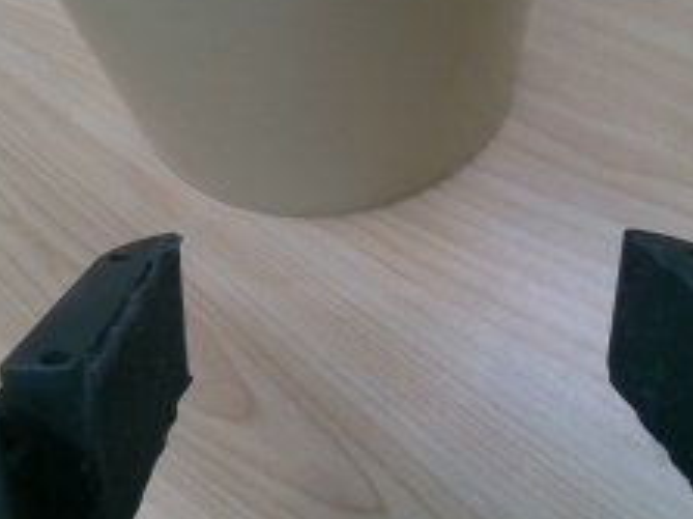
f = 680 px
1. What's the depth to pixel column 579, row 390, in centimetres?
17.1 cm
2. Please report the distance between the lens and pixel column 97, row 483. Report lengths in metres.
0.069 m
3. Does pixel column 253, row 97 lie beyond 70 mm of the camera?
Yes
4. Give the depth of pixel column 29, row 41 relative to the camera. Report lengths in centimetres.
25.8 cm
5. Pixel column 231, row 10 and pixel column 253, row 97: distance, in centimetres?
2.6 cm
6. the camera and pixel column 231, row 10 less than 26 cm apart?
Yes
